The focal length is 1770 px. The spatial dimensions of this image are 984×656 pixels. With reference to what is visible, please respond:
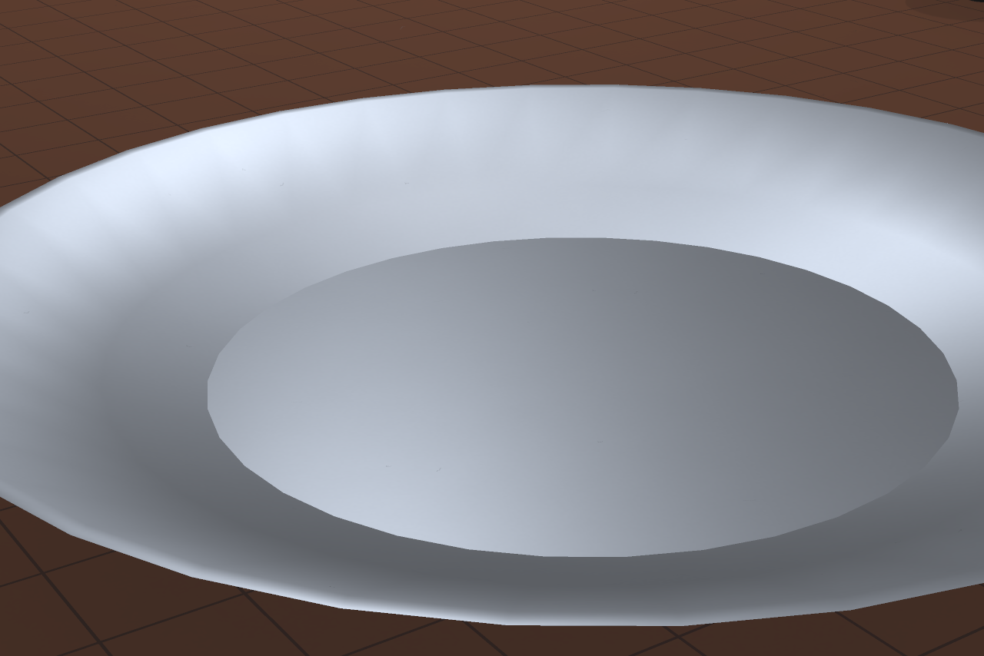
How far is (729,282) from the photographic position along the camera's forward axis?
1.187 ft

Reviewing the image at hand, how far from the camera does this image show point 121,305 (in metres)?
0.337

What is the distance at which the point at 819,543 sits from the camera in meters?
0.260

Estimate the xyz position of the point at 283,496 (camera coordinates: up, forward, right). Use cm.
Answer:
(-2.7, 28.0, -3.3)

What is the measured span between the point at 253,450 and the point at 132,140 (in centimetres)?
19.6

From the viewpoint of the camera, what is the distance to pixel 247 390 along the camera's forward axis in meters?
0.318

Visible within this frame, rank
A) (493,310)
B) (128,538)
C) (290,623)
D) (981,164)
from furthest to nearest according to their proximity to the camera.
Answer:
(981,164)
(493,310)
(290,623)
(128,538)

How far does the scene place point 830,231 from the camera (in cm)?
37.6

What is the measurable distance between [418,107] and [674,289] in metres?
0.090

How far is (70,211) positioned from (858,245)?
16.2cm

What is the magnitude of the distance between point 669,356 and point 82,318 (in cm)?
10.9

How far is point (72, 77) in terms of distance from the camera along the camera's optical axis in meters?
0.530

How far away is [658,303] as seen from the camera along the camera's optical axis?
13.87 inches

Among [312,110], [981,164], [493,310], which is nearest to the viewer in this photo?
[493,310]

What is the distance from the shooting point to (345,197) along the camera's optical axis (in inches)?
15.38

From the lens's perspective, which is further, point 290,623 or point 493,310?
point 493,310

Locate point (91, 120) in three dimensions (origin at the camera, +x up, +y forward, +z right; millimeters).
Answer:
(57, 488, -111)

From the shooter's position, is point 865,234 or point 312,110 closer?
point 865,234

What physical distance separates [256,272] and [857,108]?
5.63 inches

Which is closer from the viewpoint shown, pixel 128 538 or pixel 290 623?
pixel 128 538

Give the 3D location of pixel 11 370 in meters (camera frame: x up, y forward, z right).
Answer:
(-0.007, 0.296, -0.080)

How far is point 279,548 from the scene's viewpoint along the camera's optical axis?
249mm

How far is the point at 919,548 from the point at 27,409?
14.0cm
